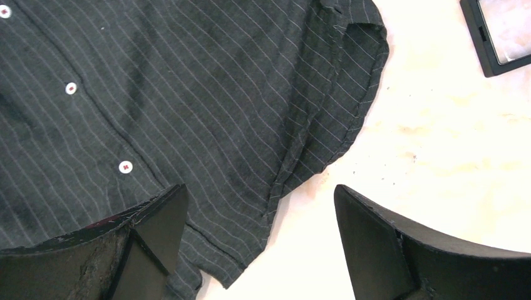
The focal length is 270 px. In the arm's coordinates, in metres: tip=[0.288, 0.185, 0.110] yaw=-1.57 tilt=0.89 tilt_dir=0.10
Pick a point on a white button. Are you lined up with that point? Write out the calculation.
White button: pixel (126, 165)
Where the gripper would land if it went straight down: (271, 177)
Gap right in the picture ≈ -0.137 m
Gap up in the picture ≈ 0.007 m
Picture right, in the arm's axes = (cos(yaw), sin(yaw)) = (cos(-1.57), sin(-1.57)) = (0.001, -1.000)
Picture up, in the arm's axes = (-sin(yaw), cos(yaw)) = (1.000, 0.001)
Move = gap right * picture right + gap up * picture up = -0.137 * (0.001, -1.000) + 0.007 * (1.000, 0.001) = (0.007, 0.137) m
Target = tip + move = (0.288, 0.185) + (0.007, 0.137) = (0.295, 0.322) m
Length of the move = sqrt(0.007^2 + 0.137^2) = 0.137 m
Lined up (within 0.02 m)? 0.137 >= 0.02, so no
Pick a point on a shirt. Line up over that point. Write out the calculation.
Shirt: pixel (207, 94)
Where the gripper would land if it went straight down: (271, 177)
Gap right in the picture ≈ -0.057 m
Gap up in the picture ≈ 0.072 m
Picture right, in the arm's axes = (cos(yaw), sin(yaw)) = (cos(-1.57), sin(-1.57)) = (0.001, -1.000)
Picture up, in the arm's axes = (-sin(yaw), cos(yaw)) = (1.000, 0.001)
Move = gap right * picture right + gap up * picture up = -0.057 * (0.001, -1.000) + 0.072 * (1.000, 0.001) = (0.072, 0.057) m
Target = tip + move = (0.288, 0.185) + (0.072, 0.057) = (0.360, 0.242) m
Length of the move = sqrt(0.072^2 + 0.057^2) = 0.092 m
Lined up to begin with (within 0.02 m)? 0.092 >= 0.02, so no
